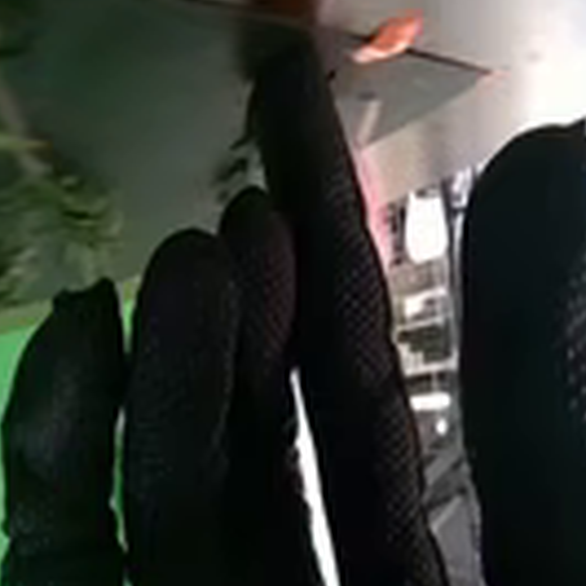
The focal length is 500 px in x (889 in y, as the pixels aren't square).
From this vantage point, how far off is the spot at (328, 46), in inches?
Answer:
It's about 5.6 inches away.
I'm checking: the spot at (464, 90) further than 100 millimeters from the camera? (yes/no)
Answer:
Yes
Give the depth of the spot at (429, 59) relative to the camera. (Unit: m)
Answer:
0.181 meters or so.
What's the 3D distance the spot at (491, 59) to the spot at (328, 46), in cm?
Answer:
About 9.3 centimeters.
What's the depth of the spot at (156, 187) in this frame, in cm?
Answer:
The camera is 19.5 centimeters from the spot at (156, 187).
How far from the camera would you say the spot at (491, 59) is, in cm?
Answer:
Roughly 20.5 centimeters.
